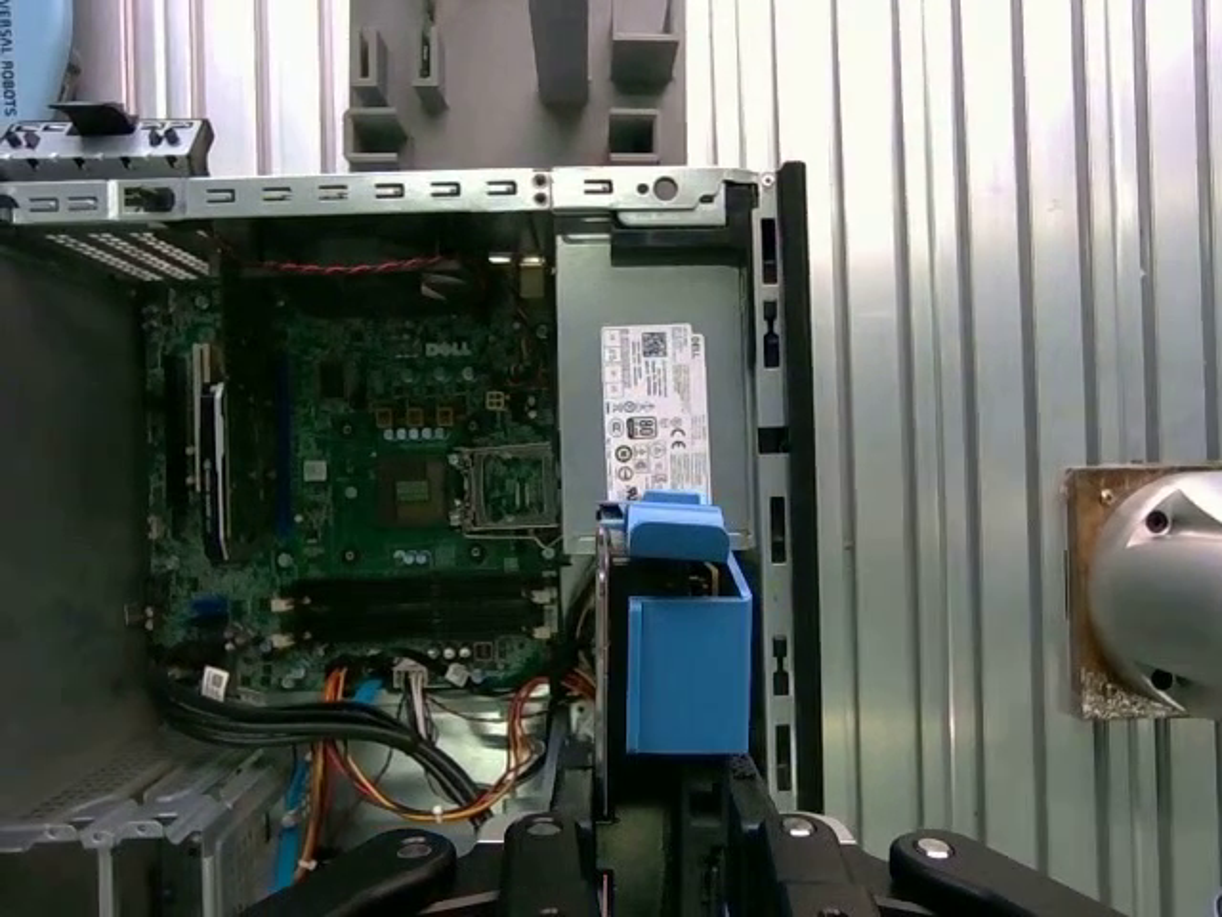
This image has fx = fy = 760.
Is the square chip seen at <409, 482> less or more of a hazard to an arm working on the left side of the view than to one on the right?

more

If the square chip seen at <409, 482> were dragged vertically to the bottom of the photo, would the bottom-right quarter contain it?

no

